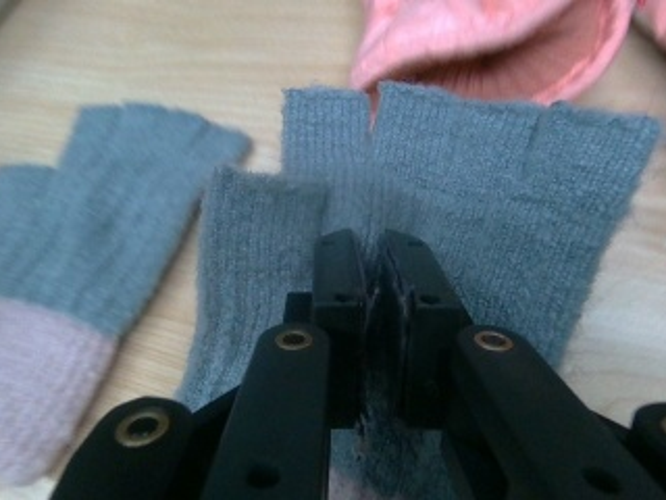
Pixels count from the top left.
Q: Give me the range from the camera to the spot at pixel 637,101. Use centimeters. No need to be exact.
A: 19 centimeters
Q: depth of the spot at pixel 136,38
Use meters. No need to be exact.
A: 0.25 meters
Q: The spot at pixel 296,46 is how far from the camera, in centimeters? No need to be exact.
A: 23 centimeters
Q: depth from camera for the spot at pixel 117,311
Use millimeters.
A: 161 millimeters
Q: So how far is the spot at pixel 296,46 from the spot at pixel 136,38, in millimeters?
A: 96 millimeters
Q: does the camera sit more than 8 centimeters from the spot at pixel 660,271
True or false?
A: True
